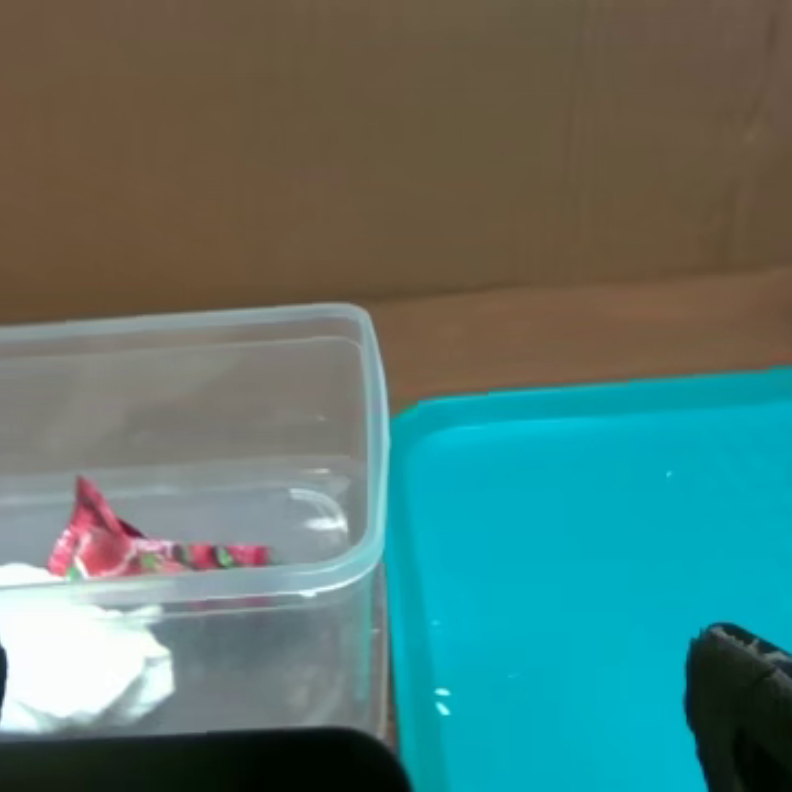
(1) Are the gripper fingertips closer than 600 mm to the tub seen at (302, 397)?
Solution: Yes.
(2) The teal serving tray seen at (700, 548) left of the gripper?
Solution: No.
(3) Please estimate how far the teal serving tray seen at (700, 548) lies ahead of the gripper tips along its pointing axis.
Solution: Approx. 194 mm.
